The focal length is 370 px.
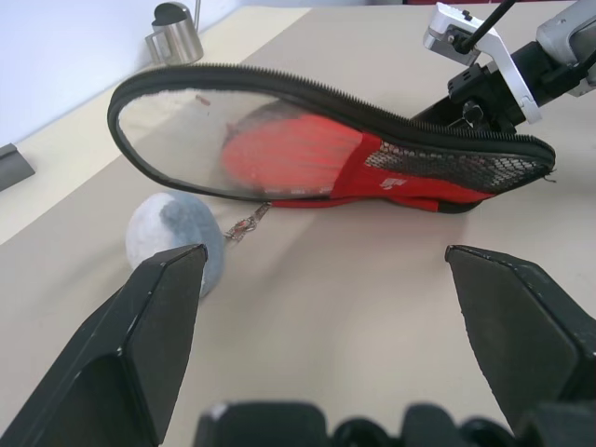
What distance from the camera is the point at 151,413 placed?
0.215 feet

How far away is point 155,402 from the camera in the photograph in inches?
2.64

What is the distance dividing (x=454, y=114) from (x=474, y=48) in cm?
4.7

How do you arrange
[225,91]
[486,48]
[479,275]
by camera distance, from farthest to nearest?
[486,48]
[225,91]
[479,275]

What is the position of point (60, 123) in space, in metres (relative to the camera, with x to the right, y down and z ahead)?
(-0.424, -0.186, 0.636)

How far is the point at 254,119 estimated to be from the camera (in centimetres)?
21.4

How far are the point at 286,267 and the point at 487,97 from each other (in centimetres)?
20.1

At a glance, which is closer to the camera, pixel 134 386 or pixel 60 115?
pixel 134 386

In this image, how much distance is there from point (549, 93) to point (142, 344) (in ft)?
1.015

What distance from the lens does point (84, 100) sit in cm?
67.0

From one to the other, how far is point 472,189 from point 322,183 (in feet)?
0.359

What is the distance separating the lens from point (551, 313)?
64 mm

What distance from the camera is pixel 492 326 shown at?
0.081 meters

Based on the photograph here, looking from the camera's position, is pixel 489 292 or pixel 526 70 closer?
pixel 489 292

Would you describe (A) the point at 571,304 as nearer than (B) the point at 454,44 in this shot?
Yes

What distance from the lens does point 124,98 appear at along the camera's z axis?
0.666 ft

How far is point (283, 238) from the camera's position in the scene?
324 millimetres

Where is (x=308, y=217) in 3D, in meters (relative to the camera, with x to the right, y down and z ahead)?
(0.008, -0.010, 0.336)

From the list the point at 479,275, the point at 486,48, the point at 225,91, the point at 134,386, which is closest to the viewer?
the point at 134,386

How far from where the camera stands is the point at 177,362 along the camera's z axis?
79mm

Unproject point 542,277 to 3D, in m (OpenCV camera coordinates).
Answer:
(0.048, 0.010, 0.072)

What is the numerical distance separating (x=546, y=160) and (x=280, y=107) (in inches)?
6.48

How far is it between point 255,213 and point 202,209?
8.2 cm
